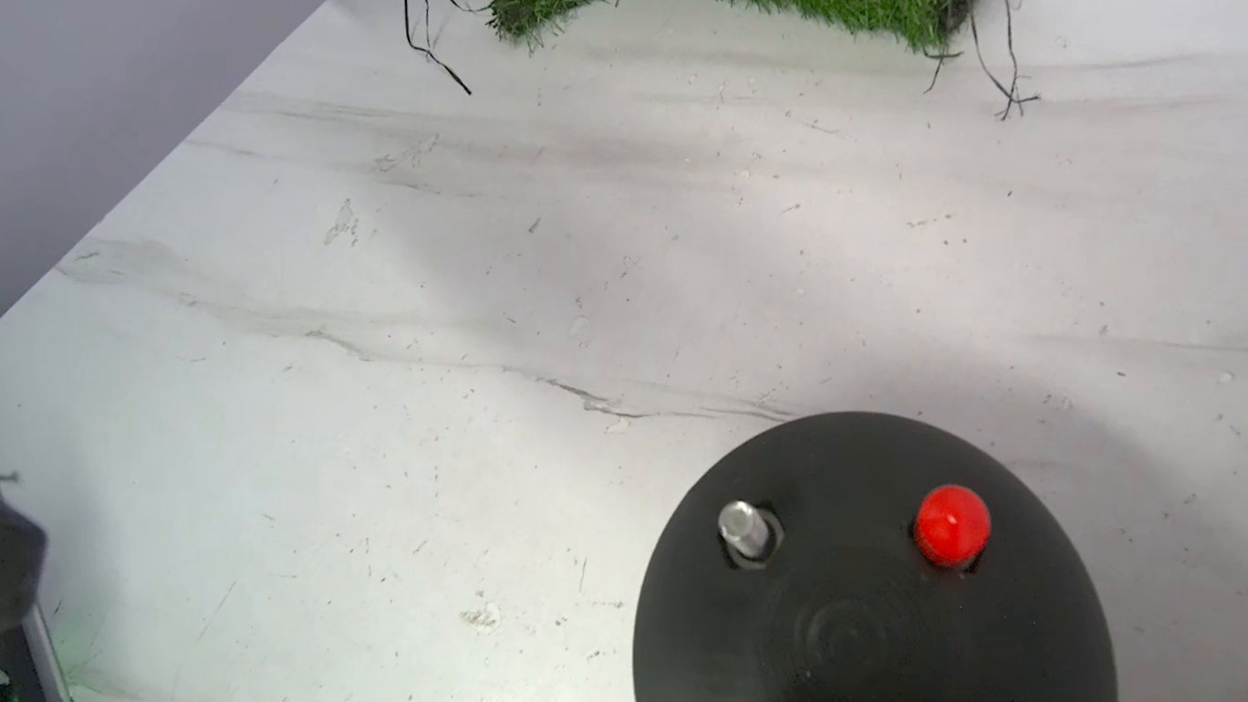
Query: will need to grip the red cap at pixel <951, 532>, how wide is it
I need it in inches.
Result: 0.5 in
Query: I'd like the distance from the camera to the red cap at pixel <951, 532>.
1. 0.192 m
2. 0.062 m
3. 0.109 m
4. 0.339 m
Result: 3.
